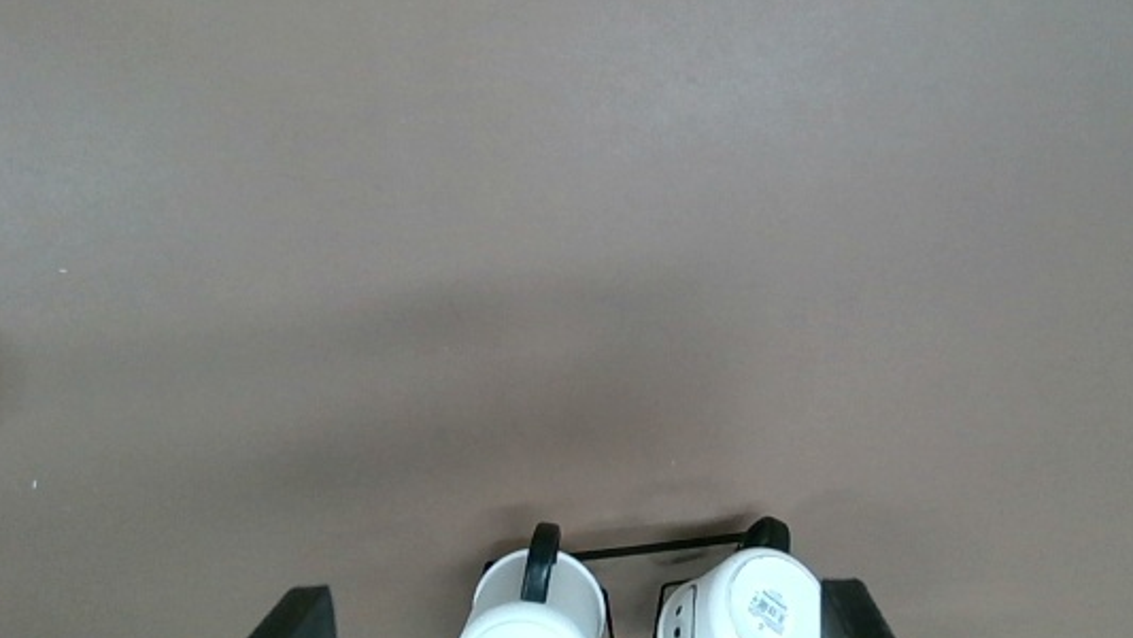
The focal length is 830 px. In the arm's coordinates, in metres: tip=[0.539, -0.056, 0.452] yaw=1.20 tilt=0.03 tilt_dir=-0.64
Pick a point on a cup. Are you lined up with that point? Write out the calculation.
Cup: pixel (536, 617)
Spot straight below the gripper: (618, 291)
Gap right in the picture ≈ -0.051 m
Gap up in the picture ≈ -0.182 m
Picture right, in the arm's axes = (cos(yaw), sin(yaw)) = (cos(1.20), sin(1.20)) = (0.362, 0.932)
Picture up, in the arm's axes = (-sin(yaw), cos(yaw)) = (-0.932, 0.362)
Move = gap right × picture right + gap up × picture up = -0.051 × (0.362, 0.932) + (-0.182) × (-0.932, 0.362) = (0.151, -0.113) m
New position = tip + move = (0.539, -0.056) + (0.151, -0.113) = (0.690, -0.169) m
Length of the move = √(0.151² + (-0.113)²) = 0.189 m
Lined up (within 0.02 m)? 0.189 ≥ 0.02, so no
